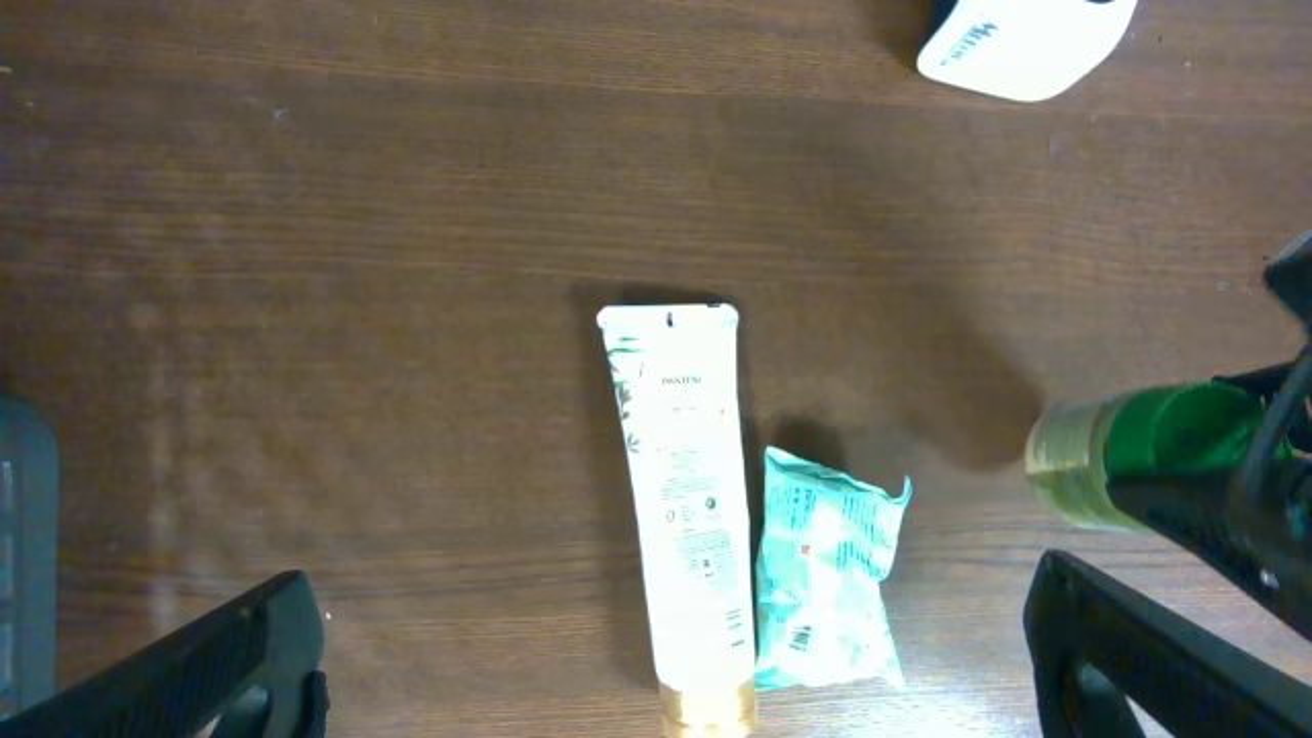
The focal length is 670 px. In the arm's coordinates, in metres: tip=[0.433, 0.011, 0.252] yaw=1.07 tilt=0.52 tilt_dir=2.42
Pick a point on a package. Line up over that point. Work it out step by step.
Package: at (831, 515)
Where the gripper would land: (594, 458)
Gap right in the image ≈ 0.116 m
Gap up in the image ≈ -0.026 m
Image right, in the arm's axes = (cos(yaw), sin(yaw)) = (cos(1.07), sin(1.07)) = (0.480, 0.877)
Image up, in the arm's axes = (-sin(yaw), cos(yaw)) = (-0.877, 0.480)
Move = gap right · image right + gap up · image up = 0.116 · (0.480, 0.877) + (-0.026) · (-0.877, 0.480) = (0.078, 0.089) m
New position = tip + move = (0.433, 0.011) + (0.078, 0.089) = (0.511, 0.100) m
Distance to move = √(0.078² + 0.089²) = 0.118 m
Lined up before the move (within 0.02 m)? 0.118 ≥ 0.02, so no
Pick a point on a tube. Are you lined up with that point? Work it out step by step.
Tube: at (671, 341)
Where the gripper would land: (594, 458)
Gap right in the image ≈ 0.038 m
Gap up in the image ≈ 0.060 m
Image right, in the arm's axes = (cos(yaw), sin(yaw)) = (cos(1.07), sin(1.07)) = (0.480, 0.877)
Image up, in the arm's axes = (-sin(yaw), cos(yaw)) = (-0.877, 0.480)
Move = gap right · image right + gap up · image up = 0.038 · (0.480, 0.877) + 0.060 · (-0.877, 0.480) = (-0.034, 0.062) m
New position = tip + move = (0.433, 0.011) + (-0.034, 0.062) = (0.399, 0.073) m
Distance to move = √((-0.034)² + 0.062²) = 0.071 m
Lined up (within 0.02 m)? 0.071 ≥ 0.02, so no
